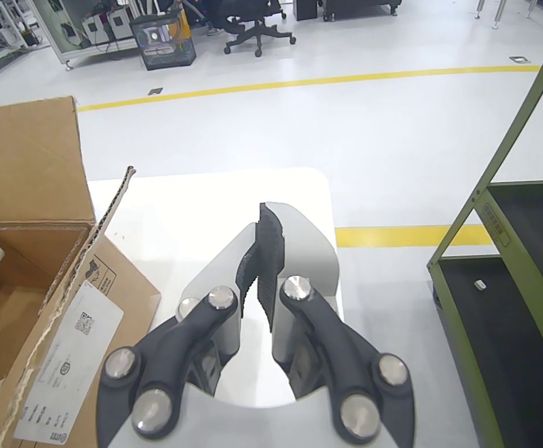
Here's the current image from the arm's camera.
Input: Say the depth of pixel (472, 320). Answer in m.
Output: It's 0.763 m away.
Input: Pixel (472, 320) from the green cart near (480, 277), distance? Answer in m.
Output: The distance is about 0.157 m.
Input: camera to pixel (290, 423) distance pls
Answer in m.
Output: 0.057 m or so.
